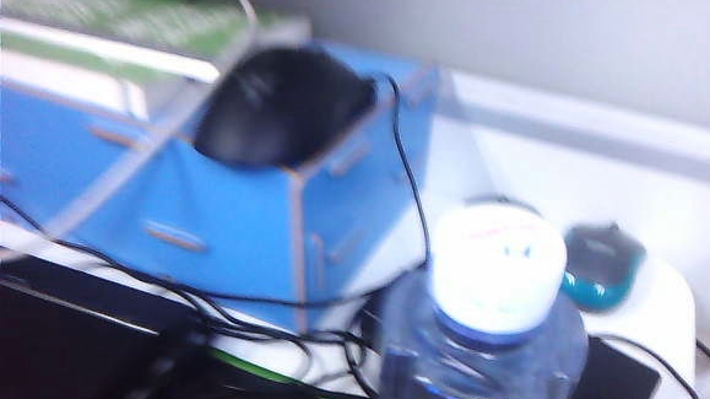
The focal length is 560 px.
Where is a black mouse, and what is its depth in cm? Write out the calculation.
Pixel: (286, 102)
Edge pixels: (222, 78), (335, 147)
Size in pixels = √((335 − 222)² + (147 − 78)²) = 132 px
Physical size ≈ 6.9 cm
Depth = focal length × physical size ÷ size in pixels = 560 × 6.9 ÷ 132 = 29.3 cm
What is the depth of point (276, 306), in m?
0.337
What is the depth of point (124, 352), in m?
0.293
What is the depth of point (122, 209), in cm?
34.6
